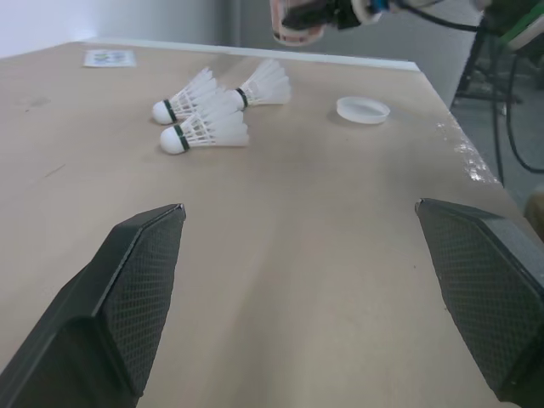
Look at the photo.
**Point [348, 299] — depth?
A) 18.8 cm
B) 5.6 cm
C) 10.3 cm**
A)

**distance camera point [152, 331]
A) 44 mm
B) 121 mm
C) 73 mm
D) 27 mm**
C)

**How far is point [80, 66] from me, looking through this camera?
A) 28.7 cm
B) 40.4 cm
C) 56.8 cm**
C)

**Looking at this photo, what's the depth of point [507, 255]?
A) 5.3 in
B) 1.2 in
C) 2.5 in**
C)

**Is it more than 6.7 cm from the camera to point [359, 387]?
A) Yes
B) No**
A)

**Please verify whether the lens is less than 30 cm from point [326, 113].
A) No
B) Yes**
A)

